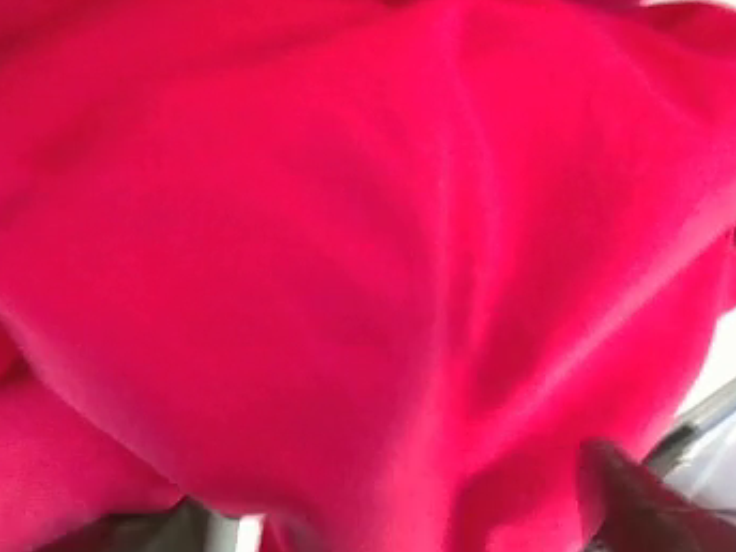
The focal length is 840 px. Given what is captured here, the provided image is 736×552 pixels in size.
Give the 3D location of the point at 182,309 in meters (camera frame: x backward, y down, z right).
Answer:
(-0.127, 0.005, -0.028)

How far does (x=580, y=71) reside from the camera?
6.35 inches

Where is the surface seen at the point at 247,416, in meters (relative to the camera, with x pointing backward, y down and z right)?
(-0.126, 0.021, -0.018)

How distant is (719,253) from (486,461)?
75mm

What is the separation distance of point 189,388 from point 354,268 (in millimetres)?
31

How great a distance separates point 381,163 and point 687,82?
0.072m

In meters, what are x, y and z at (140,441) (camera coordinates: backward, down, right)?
(-0.124, 0.024, -0.034)

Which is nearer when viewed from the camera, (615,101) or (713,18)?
(615,101)

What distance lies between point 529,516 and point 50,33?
116 millimetres

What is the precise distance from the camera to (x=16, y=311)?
12.3 cm

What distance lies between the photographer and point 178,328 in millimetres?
126

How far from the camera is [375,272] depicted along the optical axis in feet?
0.436

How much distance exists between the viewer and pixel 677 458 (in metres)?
0.703

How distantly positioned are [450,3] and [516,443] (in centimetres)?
8.2

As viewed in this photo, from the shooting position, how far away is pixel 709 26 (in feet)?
0.605

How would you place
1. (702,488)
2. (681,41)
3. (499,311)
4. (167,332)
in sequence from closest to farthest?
(167,332), (499,311), (681,41), (702,488)

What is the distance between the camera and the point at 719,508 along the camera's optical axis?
3.071 ft

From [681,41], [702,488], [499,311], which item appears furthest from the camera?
[702,488]

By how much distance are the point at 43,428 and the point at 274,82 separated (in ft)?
0.224

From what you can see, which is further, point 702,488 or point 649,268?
point 702,488

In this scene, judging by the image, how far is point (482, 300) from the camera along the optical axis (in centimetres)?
14.8

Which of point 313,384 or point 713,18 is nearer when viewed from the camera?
point 313,384

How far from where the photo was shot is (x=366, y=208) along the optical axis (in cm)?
13.4
